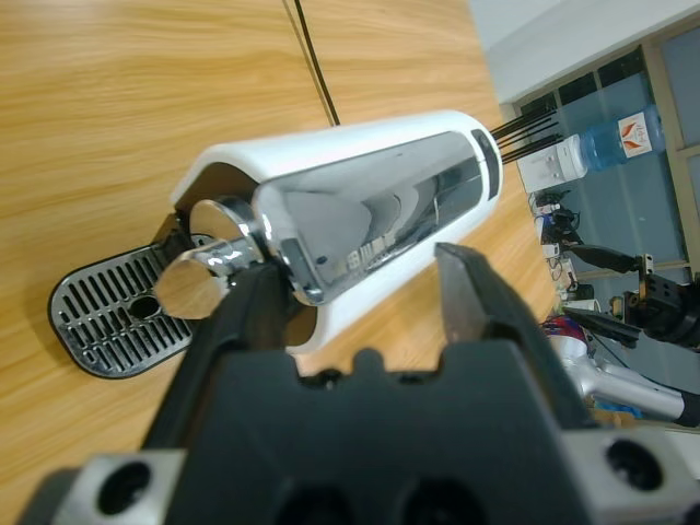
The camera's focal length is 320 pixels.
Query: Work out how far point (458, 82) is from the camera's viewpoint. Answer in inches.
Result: 27.2 in
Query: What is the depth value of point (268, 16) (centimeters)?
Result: 38.3 cm
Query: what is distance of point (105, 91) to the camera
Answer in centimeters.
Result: 26.3 cm
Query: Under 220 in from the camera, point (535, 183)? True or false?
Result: true
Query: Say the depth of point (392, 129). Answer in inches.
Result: 6.7 in
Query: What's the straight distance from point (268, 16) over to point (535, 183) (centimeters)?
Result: 232.2 cm
